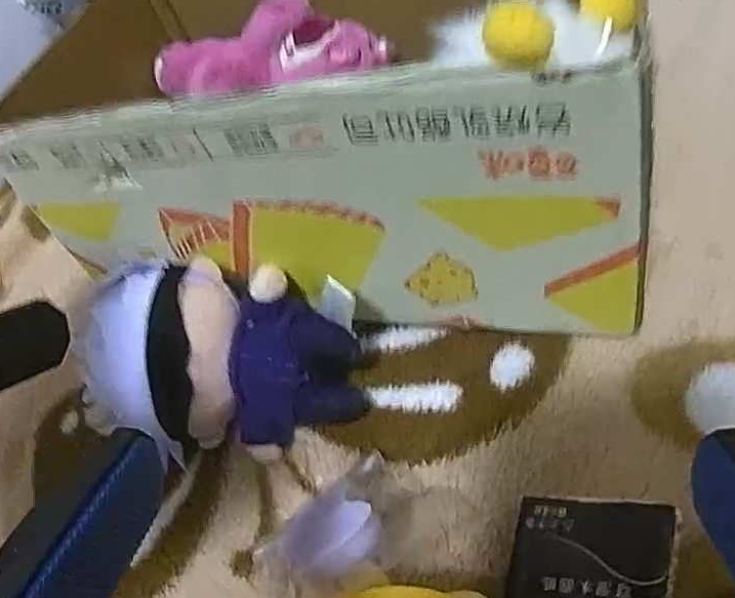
What distance is the white-and-yellow plush seen at column 531, row 27 from the camera at?
(a) 12.4cm (b) 26.0cm (c) 114.7cm (d) 54.6cm
(a)

How much farther away does the pink plush seen at column 276, row 52 sit than the cardboard box seen at column 327, row 177?
(a) 27.4cm (b) 9.7cm (c) 16.3cm (d) 5.7cm
(b)

Camera distance of the surface at column 116, row 409?
(a) 4.0cm (b) 22.4cm (c) 7.1cm (d) 12.6cm
(b)

How far from the camera would you say the surface at column 11, row 160 is?
(a) 14.5cm (b) 32.1cm (c) 47.8cm (d) 21.6cm
(d)

Please estimate how far the surface at column 470, row 506 lies from the surface at column 11, row 160.
(a) 21.0cm (b) 201.5cm (c) 44.7cm (d) 94.9cm
(a)

The surface at column 350, row 145: more than 40cm from the lens or not?
(a) No (b) Yes
(a)

Give me the depth of the surface at column 12, row 72.
(a) 158.6cm (b) 104.0cm (c) 68.3cm (d) 44.8cm
(b)

What distance separates the cardboard box seen at column 327, row 177 from the white-and-yellow plush seen at column 531, row 27?
(a) 1.7cm (b) 2.7cm (c) 4.5cm (d) 7.3cm
(d)

